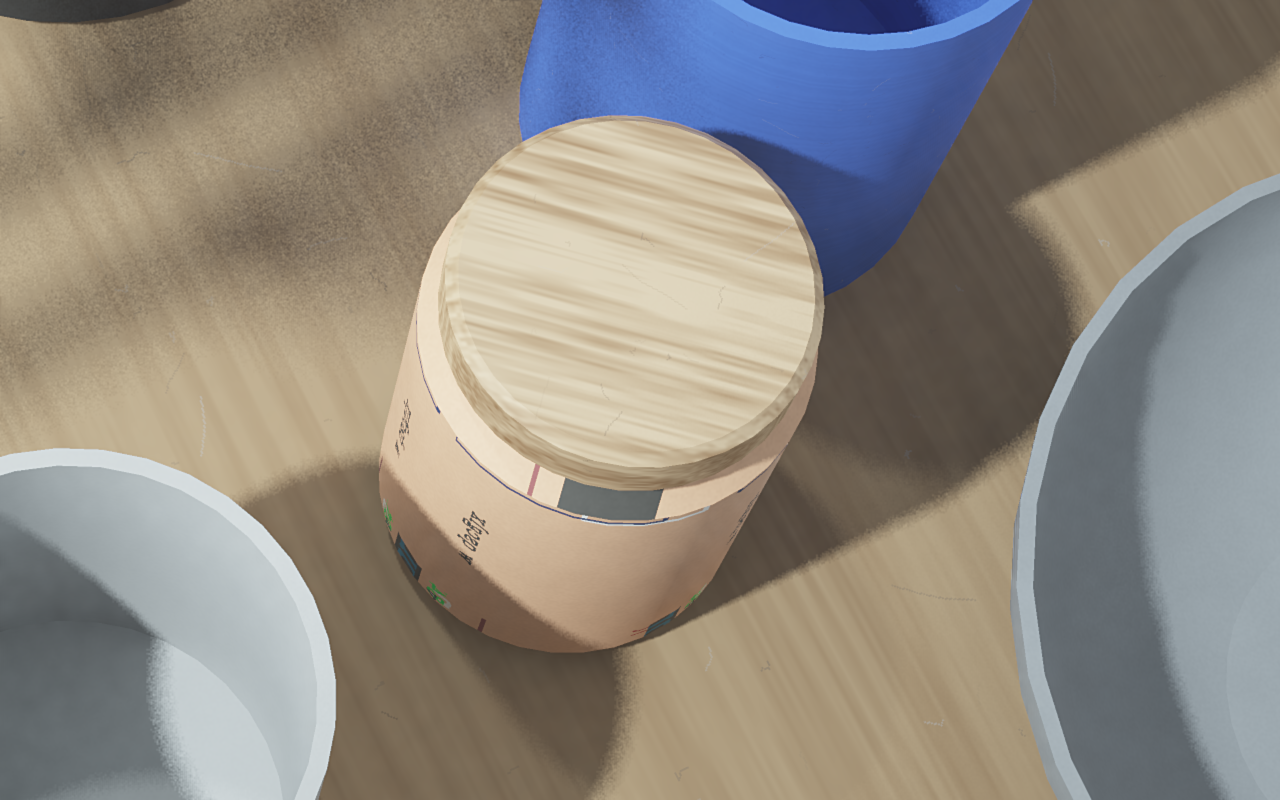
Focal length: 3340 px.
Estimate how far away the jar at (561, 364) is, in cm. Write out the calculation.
Actual size ≈ 6.7 cm
Endpoints: (420, 287), (767, 477)
Size in the image = sqrt((767 - 420)^2 + (477 - 287)^2) = 396 px
Distance from the camera = focal length * actual size / size in the image = 3340 * 6.7 / 396 = 56.5 cm
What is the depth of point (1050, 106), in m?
0.694
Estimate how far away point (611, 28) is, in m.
0.595
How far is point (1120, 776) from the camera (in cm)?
62.4
